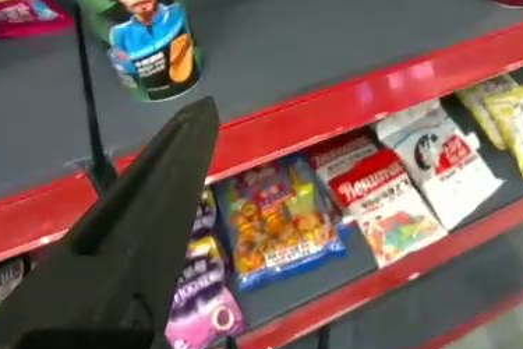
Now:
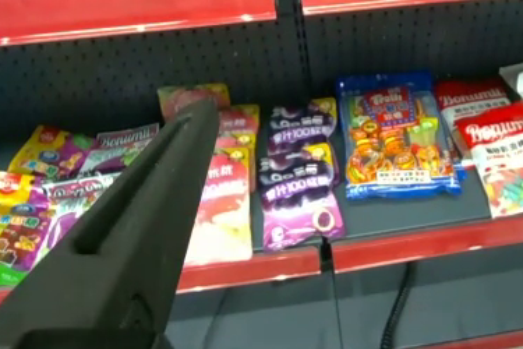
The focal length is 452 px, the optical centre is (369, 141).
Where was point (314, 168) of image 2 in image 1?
[203, 265]
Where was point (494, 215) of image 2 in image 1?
[381, 264]
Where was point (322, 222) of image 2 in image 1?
[222, 321]
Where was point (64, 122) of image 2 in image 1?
out of view
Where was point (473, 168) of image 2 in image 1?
[354, 223]
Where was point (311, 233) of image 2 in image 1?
[213, 336]
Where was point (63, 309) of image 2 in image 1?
on the gripper
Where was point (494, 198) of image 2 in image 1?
[377, 249]
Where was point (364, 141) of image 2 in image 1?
[246, 226]
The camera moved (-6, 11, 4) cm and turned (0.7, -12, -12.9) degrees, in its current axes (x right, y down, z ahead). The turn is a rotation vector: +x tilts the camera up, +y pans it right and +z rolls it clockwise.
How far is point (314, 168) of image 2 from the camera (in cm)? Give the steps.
In image 1: (203, 265)
Lens distortion: small
With the camera's turn undone = (203, 265) rotated by (-0.7, 12, 12.9) degrees = (281, 236)
Parallax in y = 236 − 168 = 68 px
Pixels from centre = 236 − 141 = 95 px
Depth = (focal length × move down − pixels from centre × move ahead) ÷ parallax = (452 × 11 − 95 × 4) ÷ 68 = (4972 − 380) ÷ 68 = 4592 ÷ 68 = 67.5 cm
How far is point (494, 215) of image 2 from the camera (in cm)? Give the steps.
In image 1: (381, 264)
Lens distortion: small
With the camera's turn undone = (381, 264) rotated by (-0.7, 12, 12.9) degrees = (447, 283)
Parallax in y = 283 − 215 = 68 px
Pixels from centre = 283 − 141 = 142 px
Depth = (focal length × move down − pixels from centre × move ahead) ÷ parallax = (452 × 11 − 142 × 4) ÷ 68 = (4972 − 568) ÷ 68 = 4404 ÷ 68 = 64.8 cm
